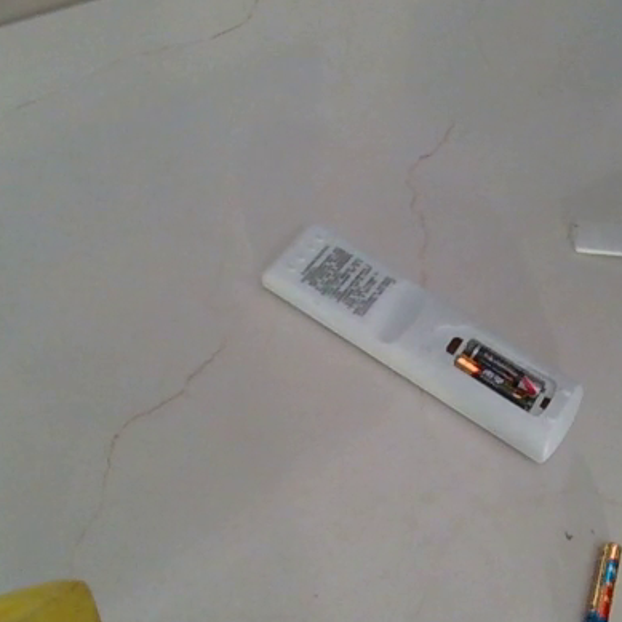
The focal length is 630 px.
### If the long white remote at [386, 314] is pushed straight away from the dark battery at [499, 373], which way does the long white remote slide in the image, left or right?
left

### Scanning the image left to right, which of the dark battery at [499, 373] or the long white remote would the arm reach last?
the dark battery

